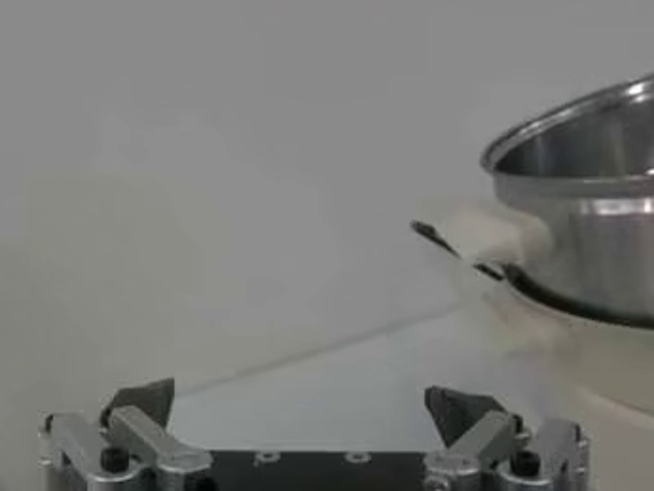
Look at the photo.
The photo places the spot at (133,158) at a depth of 62.0 centimetres.
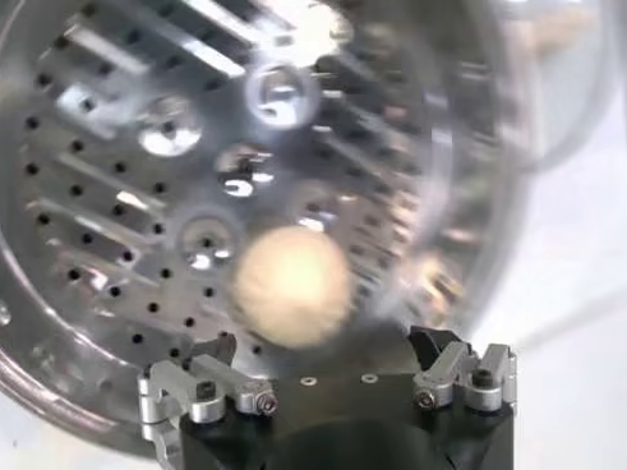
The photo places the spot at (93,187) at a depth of 24.6 centimetres.
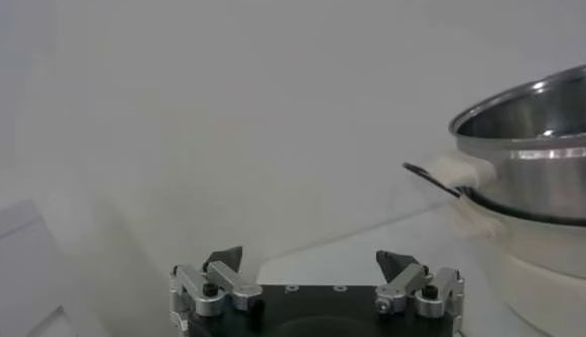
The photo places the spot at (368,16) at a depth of 60.1 centimetres.
